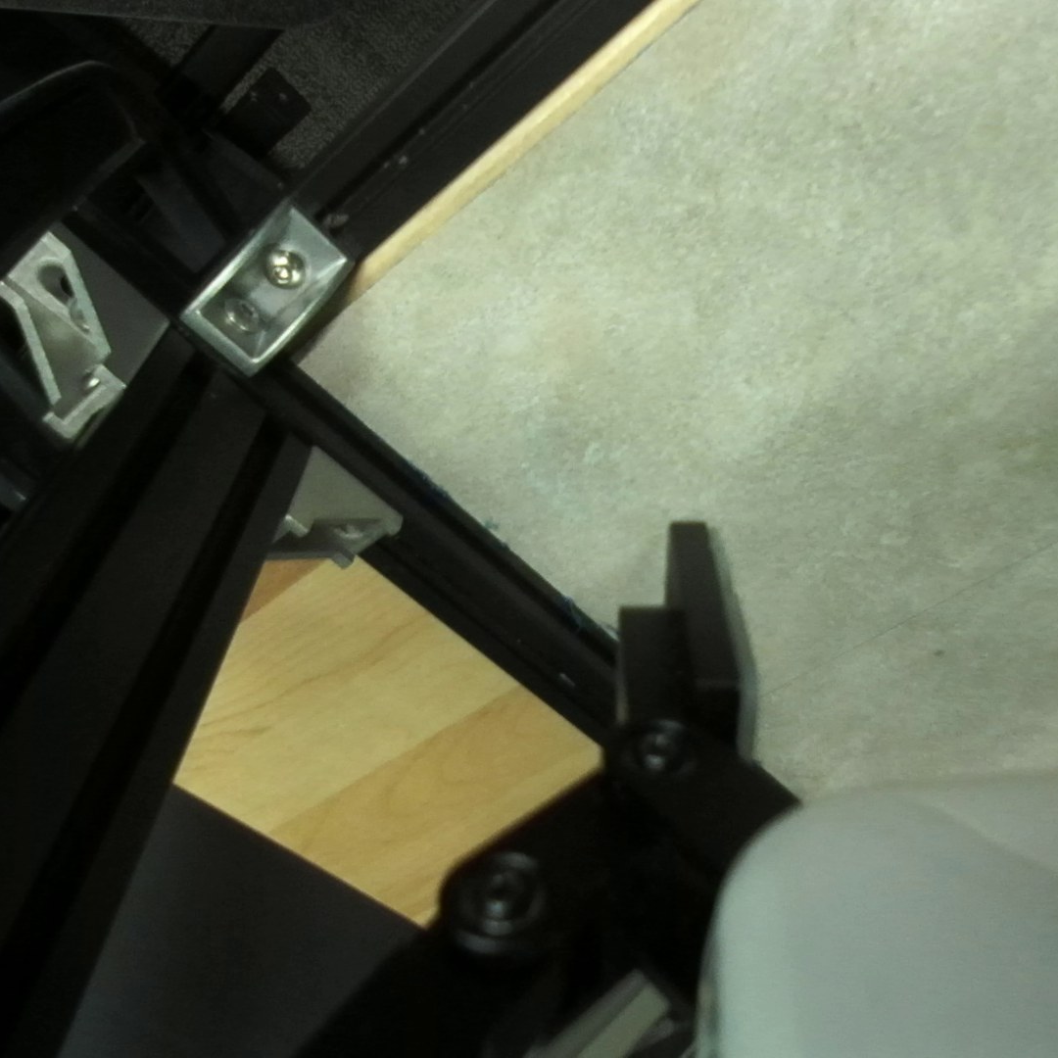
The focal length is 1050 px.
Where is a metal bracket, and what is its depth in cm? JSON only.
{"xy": [281, 273], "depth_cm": 23.0}
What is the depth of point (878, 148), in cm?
21.7
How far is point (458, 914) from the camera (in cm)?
9.4
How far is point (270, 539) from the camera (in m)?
0.212
